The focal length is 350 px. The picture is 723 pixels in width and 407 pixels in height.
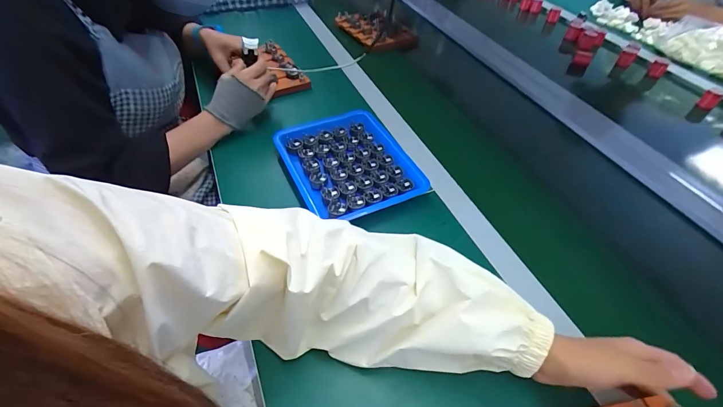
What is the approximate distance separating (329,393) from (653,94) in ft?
3.42

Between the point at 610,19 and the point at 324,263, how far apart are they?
1.17m

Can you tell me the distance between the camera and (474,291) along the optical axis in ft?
1.02

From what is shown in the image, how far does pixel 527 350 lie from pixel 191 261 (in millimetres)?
280

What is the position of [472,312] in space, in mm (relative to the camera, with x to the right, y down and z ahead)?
(97, 95, 300)

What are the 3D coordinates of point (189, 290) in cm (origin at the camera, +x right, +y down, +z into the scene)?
(-11.0, 5.6, 22.0)

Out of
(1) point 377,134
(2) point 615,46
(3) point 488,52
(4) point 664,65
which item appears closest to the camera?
(1) point 377,134

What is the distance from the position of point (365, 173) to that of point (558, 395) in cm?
34.6

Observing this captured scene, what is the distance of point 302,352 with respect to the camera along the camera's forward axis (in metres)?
0.35

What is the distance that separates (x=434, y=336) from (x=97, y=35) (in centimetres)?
54.4

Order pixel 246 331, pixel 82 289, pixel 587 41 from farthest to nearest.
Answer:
pixel 587 41, pixel 246 331, pixel 82 289

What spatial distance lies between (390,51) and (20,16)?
0.66 metres

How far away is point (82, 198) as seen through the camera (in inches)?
7.16

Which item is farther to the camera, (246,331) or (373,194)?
(373,194)

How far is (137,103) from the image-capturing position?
1.745 feet

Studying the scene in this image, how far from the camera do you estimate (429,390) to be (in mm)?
336

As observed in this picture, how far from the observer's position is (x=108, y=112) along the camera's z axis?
18.56 inches

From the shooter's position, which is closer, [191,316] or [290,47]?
[191,316]

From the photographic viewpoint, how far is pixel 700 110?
734 millimetres

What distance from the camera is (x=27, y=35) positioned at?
39.3 centimetres

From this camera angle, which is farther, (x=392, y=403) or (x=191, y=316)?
(x=392, y=403)

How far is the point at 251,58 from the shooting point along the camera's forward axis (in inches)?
22.63

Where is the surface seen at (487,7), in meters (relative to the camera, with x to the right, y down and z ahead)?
(0.437, -0.679, 1.195)
